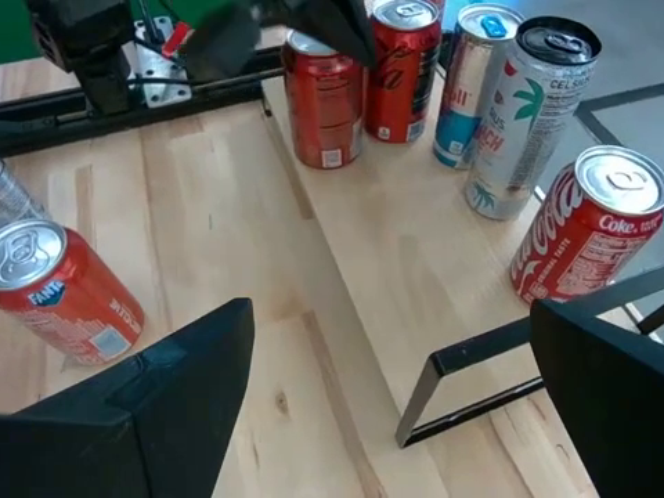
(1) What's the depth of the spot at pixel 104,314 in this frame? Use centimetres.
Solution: ~33.4 cm
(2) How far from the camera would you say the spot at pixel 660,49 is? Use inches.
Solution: ~76.8 in
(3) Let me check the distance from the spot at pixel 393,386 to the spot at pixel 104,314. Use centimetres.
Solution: ~21.3 cm
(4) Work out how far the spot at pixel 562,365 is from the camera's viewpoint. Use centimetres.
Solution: ~9.1 cm
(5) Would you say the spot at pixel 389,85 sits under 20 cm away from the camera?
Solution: no
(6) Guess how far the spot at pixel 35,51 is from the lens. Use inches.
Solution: ~52.9 in
